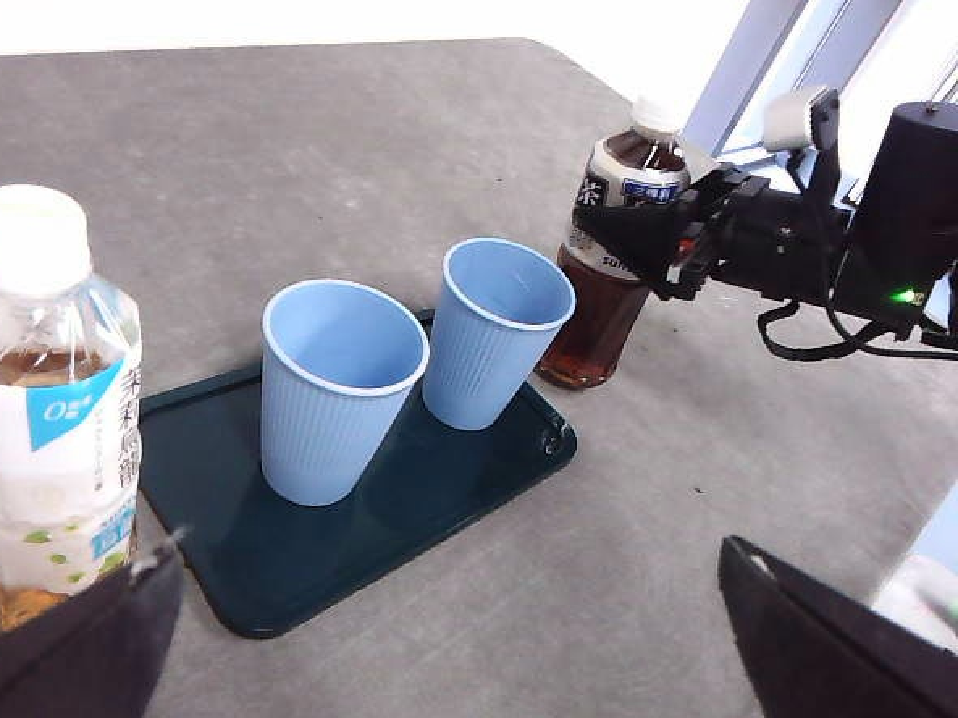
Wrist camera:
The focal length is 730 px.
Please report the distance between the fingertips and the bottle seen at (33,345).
16.3 centimetres
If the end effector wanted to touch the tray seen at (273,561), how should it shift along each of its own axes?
Left by 9.6 centimetres; down by 15.3 centimetres; forward by 22.7 centimetres
